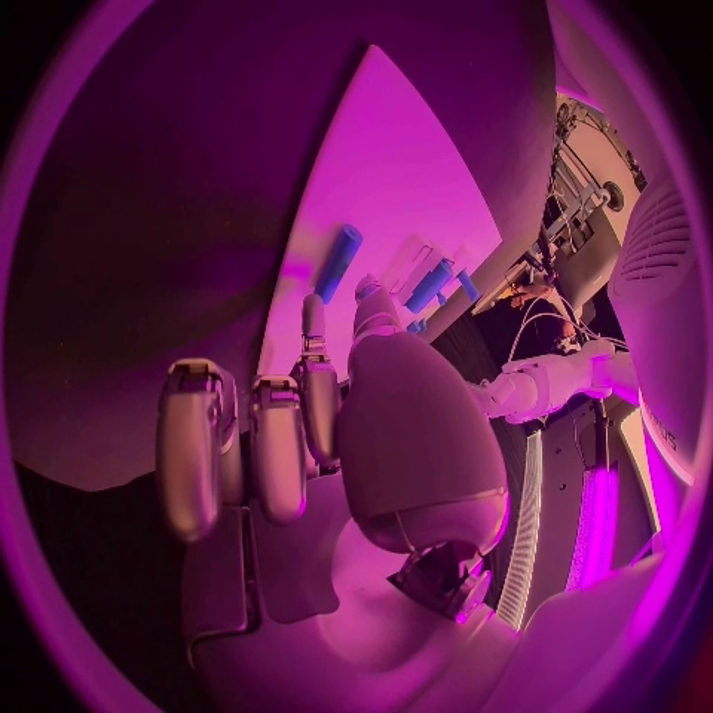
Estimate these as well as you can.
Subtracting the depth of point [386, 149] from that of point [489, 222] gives 12.8 cm.
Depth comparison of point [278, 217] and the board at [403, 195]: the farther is the board at [403, 195].
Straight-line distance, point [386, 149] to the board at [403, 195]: 3.7 cm.
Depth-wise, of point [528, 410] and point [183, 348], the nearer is point [183, 348].
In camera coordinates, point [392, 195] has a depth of 11.5 cm.
